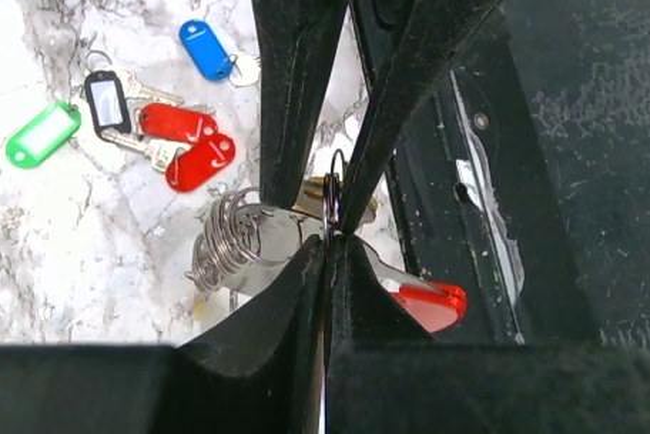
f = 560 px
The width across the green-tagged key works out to 22 mm.
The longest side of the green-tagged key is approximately 48 mm.
